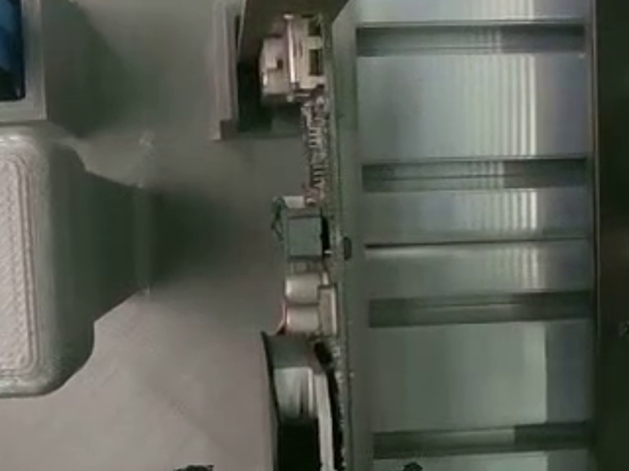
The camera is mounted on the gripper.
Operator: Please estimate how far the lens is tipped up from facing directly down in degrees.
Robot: 8 deg.
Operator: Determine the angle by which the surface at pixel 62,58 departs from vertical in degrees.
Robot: 7 deg.
